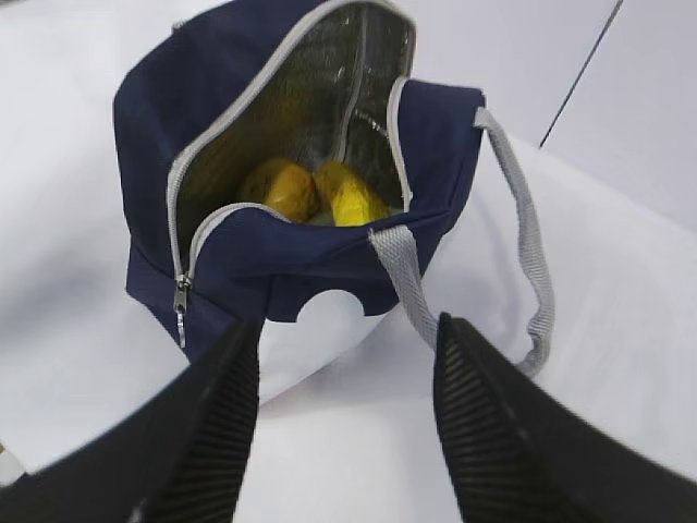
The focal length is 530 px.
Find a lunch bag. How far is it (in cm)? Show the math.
Location: (253, 82)
Opposite edges: (125, 213), (521, 173)
Span in pixels = √((521 − 125)² + (213 − 173)²) = 398 px
Real span ≈ 22.9 cm
Depth = focal length × real span ÷ span in pixels = 530 × 22.9 ÷ 398 = 30.5 cm
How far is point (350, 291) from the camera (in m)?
0.291
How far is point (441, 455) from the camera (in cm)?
38.1
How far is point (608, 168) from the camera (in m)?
0.618
